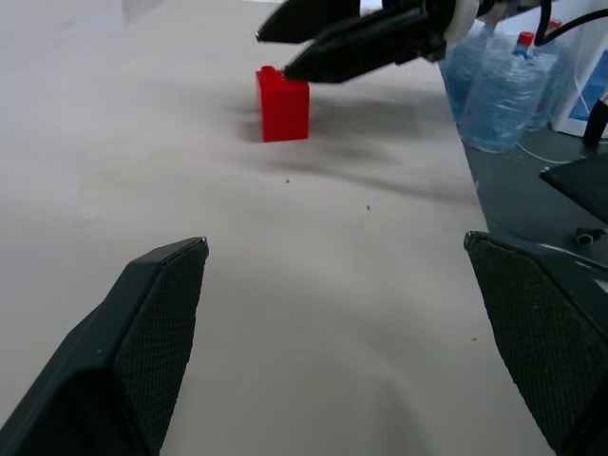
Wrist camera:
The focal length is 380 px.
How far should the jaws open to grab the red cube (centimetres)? 3.1
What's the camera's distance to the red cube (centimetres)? 23.0
